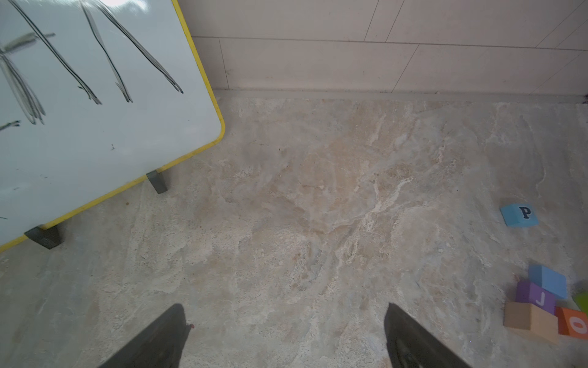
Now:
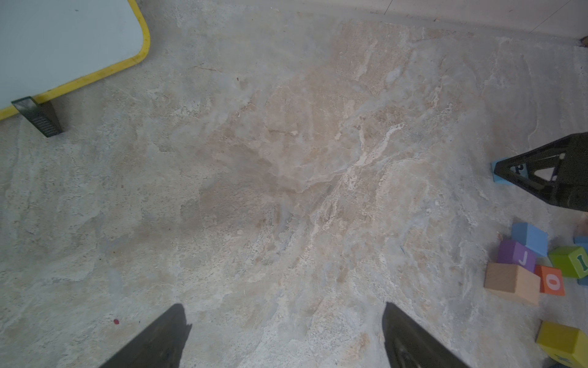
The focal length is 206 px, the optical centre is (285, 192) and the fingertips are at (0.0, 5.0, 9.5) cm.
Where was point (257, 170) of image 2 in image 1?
[293, 216]
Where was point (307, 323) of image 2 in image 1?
[335, 343]
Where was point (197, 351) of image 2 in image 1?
[248, 356]
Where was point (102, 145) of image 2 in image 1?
[189, 198]
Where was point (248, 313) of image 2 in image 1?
[287, 329]
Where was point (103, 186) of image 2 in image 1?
[188, 226]
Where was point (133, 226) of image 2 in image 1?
[207, 255]
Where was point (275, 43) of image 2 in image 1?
[306, 122]
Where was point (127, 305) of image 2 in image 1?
[200, 314]
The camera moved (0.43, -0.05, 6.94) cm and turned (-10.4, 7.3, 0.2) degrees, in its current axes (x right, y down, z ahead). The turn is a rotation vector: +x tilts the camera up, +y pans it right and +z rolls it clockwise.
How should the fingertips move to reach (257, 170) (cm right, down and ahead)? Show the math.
In image 1: (293, 216)
Lens distortion: small
With the camera's turn undone = (293, 216) rotated by (10.4, -7.3, -0.2) degrees = (267, 178)
Shift in x = 267 - 257 = 10 px
Pixels from centre = 267 - 285 = -18 px
Depth = (focal length * move right - pixels from centre * move ahead) / shift = (206 * 0.43 - (-18) * 6.94) / 10 = (88.58 - (-124.92)) / 10 = 213.5 / 10 = 21.4 cm
Right of the camera = (x - centre x) * depth / focal length = (257 - 285) * 21.4 / 206 = -2.9 cm
Down from the camera = (y - centre y) * depth / focal length = (170 - 192) * 21.4 / 206 = -2.3 cm
Offset = (right, down, depth) - fingertips = (-2.9, -2.3, 21.4) - (0.0, 5.0, 9.5) = (-2.9, -7.3, 11.9) cm
Between the fingers? no
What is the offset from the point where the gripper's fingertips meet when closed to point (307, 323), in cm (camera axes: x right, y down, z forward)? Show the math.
In image 1: (335, 343)
Lens distortion: small
With the camera's turn undone = (335, 343) rotated by (10.4, -7.3, -0.2) degrees = (305, 289)
Shift in y = 289 - 323 = -34 px
Pixels from centre = 289 - 192 = 97 px
Depth = (focal length * move down - pixels from centre * move ahead) / shift = (206 * (-0.05) - 97 * 6.94) / (-34) = (-10.3 - 673.18) / (-34) = -683.48 / (-34) = 20.1 cm
Right of the camera ~ 2.2 cm
Down from the camera ~ 11.9 cm
Offset = (right, down, depth) - fingertips = (2.2, 11.9, 20.1) - (0.0, 5.0, 9.5) = (2.2, 6.9, 10.6) cm
Between the fingers? no
